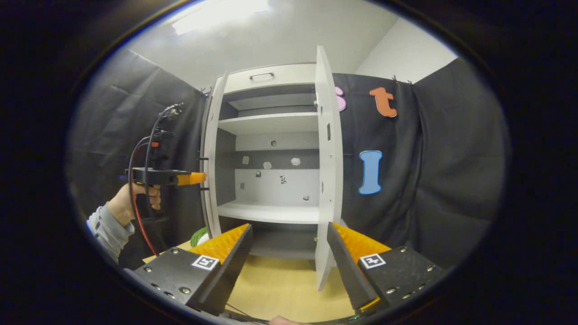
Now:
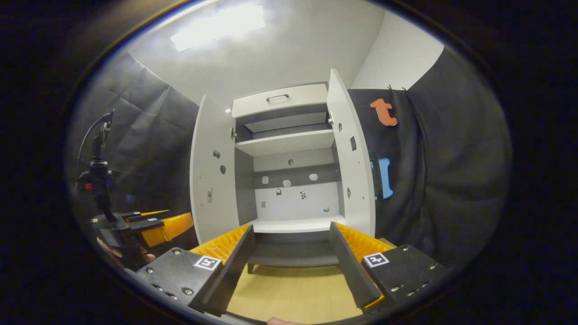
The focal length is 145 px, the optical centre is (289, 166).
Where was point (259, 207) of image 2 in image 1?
[238, 188]
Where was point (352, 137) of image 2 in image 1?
[328, 125]
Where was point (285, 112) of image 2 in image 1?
[269, 91]
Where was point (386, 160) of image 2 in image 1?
[379, 153]
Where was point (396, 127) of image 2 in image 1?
[395, 120]
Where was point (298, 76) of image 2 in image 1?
[299, 56]
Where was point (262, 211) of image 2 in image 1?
[240, 192]
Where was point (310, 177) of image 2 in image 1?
[292, 161]
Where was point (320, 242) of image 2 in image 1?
[295, 232]
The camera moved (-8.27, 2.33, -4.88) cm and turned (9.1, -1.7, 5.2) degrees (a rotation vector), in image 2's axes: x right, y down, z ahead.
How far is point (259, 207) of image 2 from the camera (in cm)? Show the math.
Same point in image 1: (238, 188)
Lens distortion: too large to triangulate
Estimated depth ≈ 86.3 cm
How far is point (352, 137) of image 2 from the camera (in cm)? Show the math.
Same point in image 1: (328, 125)
Lens distortion: too large to triangulate
Estimated depth ≈ 36.1 cm
